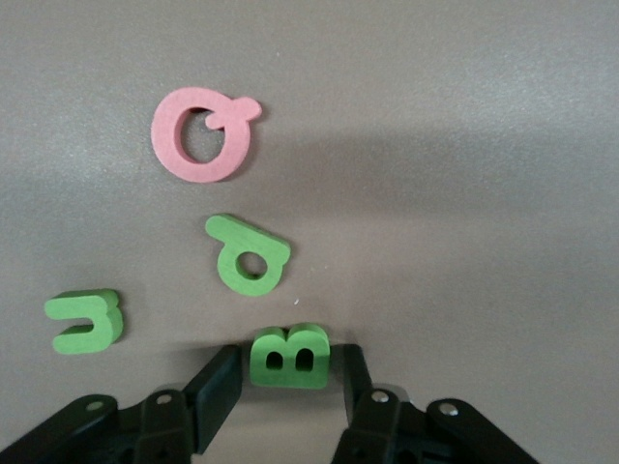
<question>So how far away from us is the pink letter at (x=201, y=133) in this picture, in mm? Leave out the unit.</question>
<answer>134</answer>
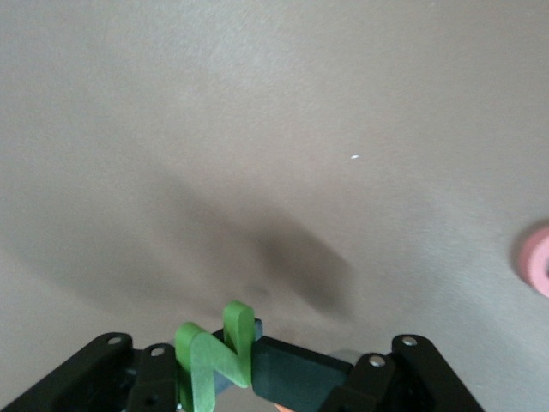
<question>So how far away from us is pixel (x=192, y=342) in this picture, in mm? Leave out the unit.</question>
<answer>106</answer>
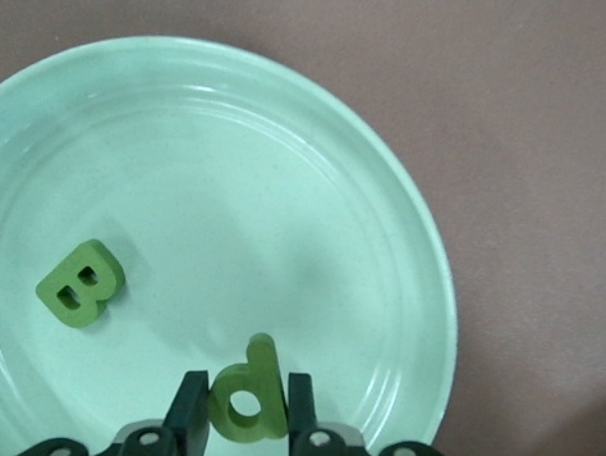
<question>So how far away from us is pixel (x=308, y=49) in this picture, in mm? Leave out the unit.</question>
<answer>177</answer>
